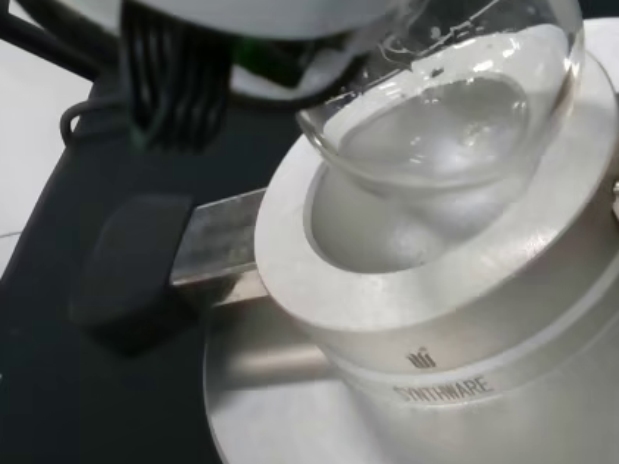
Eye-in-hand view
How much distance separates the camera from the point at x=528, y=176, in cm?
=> That's 16.6 centimetres.
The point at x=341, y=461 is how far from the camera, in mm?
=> 181 millimetres, roughly.
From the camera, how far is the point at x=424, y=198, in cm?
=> The camera is 17.4 centimetres from the point at x=424, y=198.
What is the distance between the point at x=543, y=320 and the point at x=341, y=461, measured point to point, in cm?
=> Around 5.0 centimetres.
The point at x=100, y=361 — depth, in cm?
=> About 40.5 centimetres.
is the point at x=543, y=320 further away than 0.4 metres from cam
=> no
